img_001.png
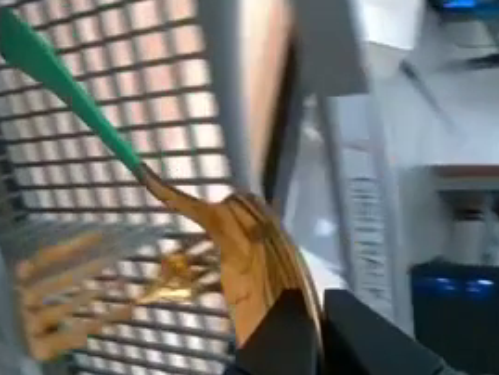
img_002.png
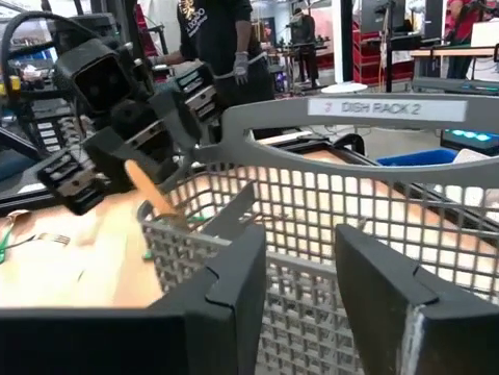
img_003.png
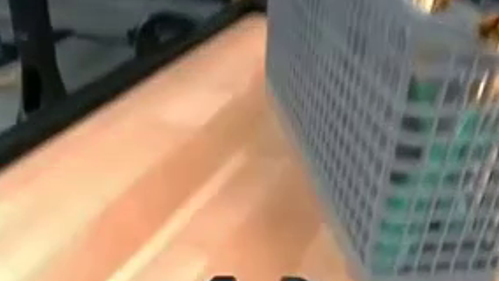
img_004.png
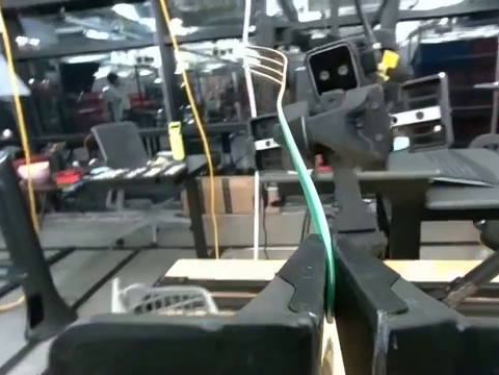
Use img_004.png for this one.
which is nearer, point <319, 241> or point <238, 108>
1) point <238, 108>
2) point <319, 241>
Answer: 2
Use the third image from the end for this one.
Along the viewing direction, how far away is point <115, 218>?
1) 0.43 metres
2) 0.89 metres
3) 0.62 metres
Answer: 3
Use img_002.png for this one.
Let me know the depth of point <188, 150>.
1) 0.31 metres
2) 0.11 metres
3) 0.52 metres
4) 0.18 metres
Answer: 1
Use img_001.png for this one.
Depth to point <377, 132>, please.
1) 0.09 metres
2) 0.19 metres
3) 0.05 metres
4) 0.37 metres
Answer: 2
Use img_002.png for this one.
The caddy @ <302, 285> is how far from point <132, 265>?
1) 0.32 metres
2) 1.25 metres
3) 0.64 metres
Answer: 1
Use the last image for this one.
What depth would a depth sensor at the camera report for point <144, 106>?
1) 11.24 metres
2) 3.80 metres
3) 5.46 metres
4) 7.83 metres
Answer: 2
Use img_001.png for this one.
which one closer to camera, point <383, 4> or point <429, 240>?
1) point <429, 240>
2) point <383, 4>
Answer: 2
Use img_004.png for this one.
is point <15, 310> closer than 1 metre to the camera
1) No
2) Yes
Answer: 1
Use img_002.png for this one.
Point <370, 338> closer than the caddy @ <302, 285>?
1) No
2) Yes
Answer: 2
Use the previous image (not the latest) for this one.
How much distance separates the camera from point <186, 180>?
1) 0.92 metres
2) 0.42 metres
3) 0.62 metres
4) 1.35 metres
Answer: 2
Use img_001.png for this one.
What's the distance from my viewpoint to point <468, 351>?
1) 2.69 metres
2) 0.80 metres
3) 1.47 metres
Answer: 1
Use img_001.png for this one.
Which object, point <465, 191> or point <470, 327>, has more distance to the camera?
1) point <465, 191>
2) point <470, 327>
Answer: 1
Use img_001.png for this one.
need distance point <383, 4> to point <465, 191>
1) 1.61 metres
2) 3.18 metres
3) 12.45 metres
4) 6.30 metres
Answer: 1
